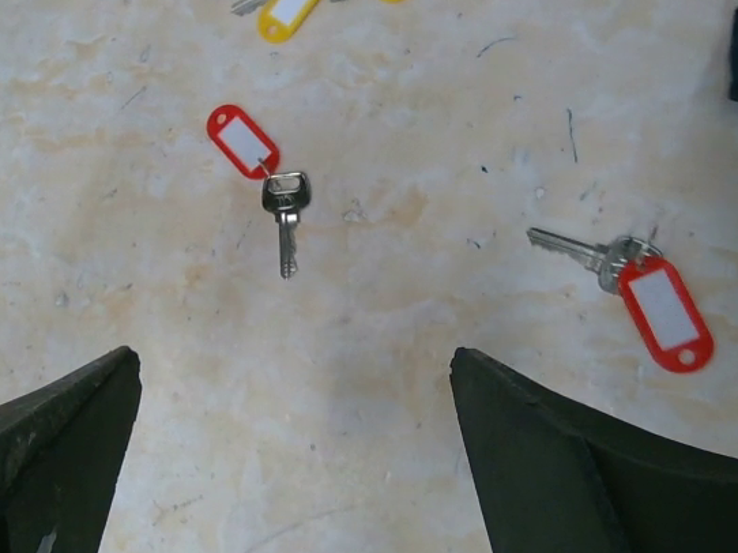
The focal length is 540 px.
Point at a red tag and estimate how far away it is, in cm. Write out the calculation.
Position in the image: (659, 303)
Edge pixels: (641, 266), (693, 370)
Size in the image = √((693 − 641)² + (370 − 266)²) = 116 px
Physical size ≈ 4.6 cm
Depth = focal length × physical size / size in the image = 540 × 4.6 / 116 = 21.4 cm
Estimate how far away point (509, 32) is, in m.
0.242
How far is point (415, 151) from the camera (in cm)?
25.0
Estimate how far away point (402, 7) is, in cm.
25.8
